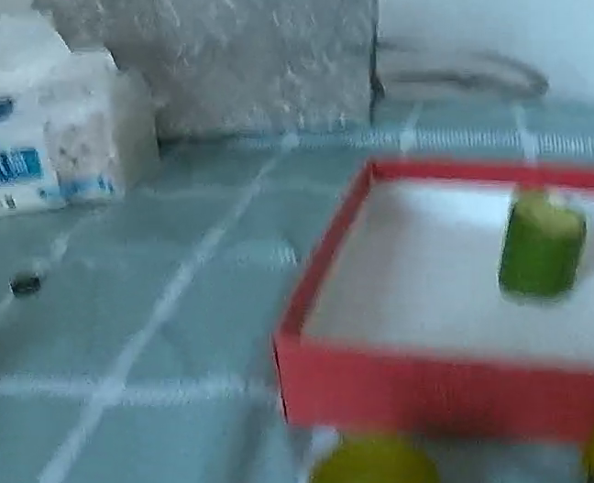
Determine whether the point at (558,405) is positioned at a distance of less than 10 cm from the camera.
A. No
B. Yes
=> A
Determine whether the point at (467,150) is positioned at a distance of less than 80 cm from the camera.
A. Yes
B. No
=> A
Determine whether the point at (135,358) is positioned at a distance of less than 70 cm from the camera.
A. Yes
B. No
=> A
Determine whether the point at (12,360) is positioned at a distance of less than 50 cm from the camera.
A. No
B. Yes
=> B
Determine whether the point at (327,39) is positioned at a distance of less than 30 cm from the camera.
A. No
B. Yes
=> A
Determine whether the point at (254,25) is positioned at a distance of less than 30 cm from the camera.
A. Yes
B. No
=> B
